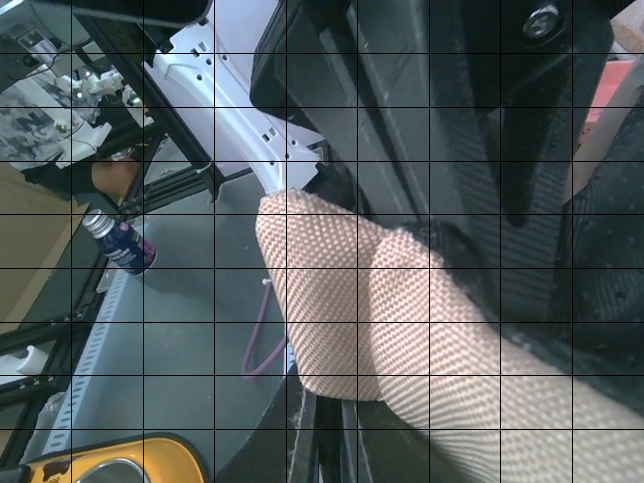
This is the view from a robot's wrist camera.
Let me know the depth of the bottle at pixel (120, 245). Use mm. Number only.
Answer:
679
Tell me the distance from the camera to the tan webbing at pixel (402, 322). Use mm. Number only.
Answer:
61
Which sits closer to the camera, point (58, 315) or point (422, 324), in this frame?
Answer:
point (422, 324)
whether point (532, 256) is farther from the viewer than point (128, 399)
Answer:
No
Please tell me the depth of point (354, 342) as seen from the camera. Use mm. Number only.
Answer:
69
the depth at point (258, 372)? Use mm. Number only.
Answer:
491
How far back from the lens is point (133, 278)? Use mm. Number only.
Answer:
728
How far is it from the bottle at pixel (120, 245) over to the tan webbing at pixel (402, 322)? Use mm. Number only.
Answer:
713
